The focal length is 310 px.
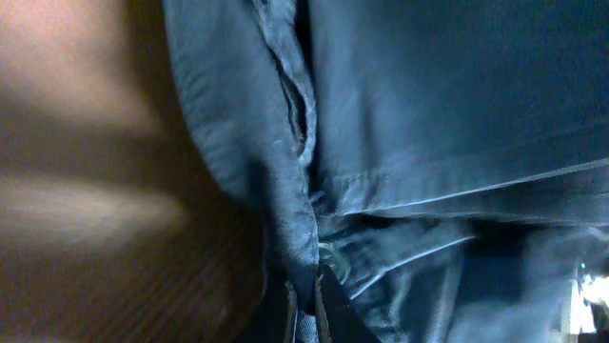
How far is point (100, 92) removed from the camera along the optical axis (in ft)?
0.327

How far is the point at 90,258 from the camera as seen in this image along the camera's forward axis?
9.6cm

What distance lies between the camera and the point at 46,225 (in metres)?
0.089

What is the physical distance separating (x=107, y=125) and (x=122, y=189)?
0.022 m

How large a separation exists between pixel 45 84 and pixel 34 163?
0.023m

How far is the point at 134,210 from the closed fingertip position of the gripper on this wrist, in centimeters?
6.3

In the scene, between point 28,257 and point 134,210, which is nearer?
point 28,257

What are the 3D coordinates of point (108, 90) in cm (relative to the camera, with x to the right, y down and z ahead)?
(-6.6, -2.7, 10.1)

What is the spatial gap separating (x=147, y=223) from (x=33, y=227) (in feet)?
0.100

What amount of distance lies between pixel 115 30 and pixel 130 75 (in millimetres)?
15

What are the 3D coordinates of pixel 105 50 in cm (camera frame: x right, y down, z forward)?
(-6.7, -4.0, 10.1)

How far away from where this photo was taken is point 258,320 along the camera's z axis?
0.062 m

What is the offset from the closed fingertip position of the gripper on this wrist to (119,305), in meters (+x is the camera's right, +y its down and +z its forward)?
(-0.061, 0.010, 0.006)

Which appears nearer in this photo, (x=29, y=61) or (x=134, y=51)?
(x=29, y=61)

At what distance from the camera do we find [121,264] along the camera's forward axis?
0.335 ft

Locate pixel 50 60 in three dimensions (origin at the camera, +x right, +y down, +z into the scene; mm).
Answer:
(-76, -33, 90)

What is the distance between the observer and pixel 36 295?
86mm

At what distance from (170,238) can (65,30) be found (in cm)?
7.5

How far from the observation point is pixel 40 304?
0.286 feet

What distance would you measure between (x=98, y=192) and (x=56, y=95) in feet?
0.103

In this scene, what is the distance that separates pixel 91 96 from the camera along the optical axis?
0.098 meters

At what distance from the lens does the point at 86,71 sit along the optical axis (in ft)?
0.318

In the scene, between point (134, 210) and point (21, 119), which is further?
point (134, 210)
